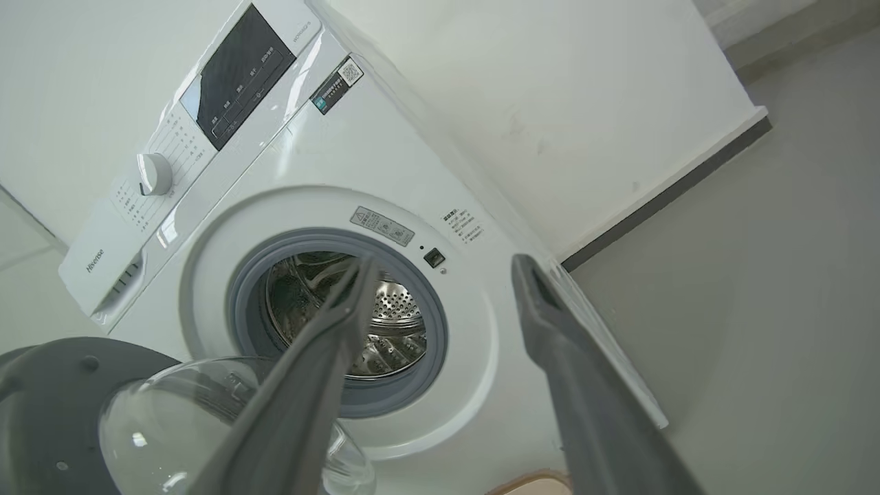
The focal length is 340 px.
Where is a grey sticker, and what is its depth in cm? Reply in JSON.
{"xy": [368, 218], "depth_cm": 45.1}
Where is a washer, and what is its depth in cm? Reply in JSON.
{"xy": [298, 174], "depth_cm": 41.6}
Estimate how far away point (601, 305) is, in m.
0.880
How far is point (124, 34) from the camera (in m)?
0.902
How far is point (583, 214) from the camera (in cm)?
101.0
